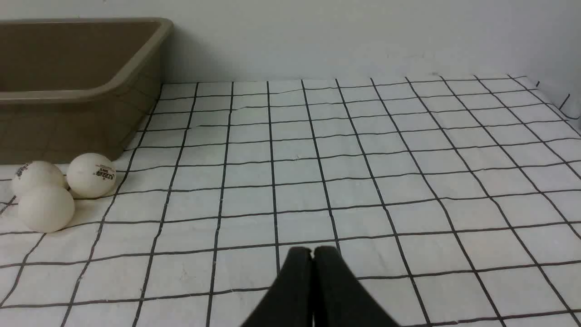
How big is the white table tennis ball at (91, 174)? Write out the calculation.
Physical size ≈ 4.0 cm
Endpoints: (91, 153), (91, 197)
Size in pixels = 197 − 153 = 44 px
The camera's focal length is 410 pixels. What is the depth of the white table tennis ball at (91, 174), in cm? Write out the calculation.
Distance from the camera = focal length × physical size ÷ size in pixels = 410 × 4.0 ÷ 44 = 37.3 cm
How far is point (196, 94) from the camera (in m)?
0.549
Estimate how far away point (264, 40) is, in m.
0.547
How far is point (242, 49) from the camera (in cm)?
55.4
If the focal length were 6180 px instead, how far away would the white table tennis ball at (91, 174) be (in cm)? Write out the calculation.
Distance from the camera = focal length × physical size ÷ size in pixels = 6180 × 4.0 ÷ 44 = 561.8 cm
